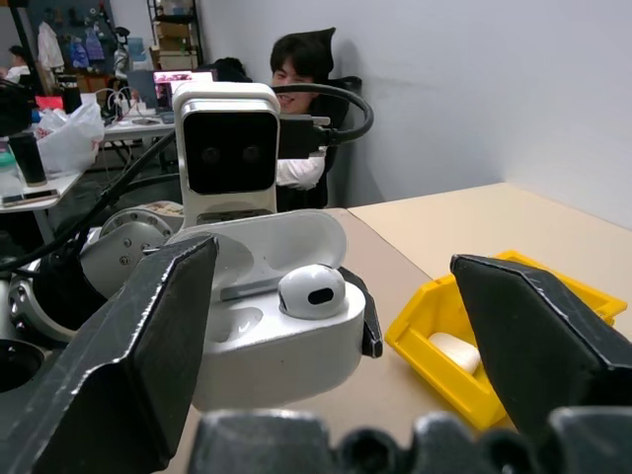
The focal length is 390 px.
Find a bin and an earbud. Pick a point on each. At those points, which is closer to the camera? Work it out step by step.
Bin: pixel (427, 364), depth: about 32.5 cm
Earbud: pixel (311, 288), depth: about 10.0 cm
Compare the depths: 10.0 < 32.5
Closer: earbud
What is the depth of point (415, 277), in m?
0.522
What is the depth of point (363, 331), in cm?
12.7
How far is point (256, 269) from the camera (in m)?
0.131
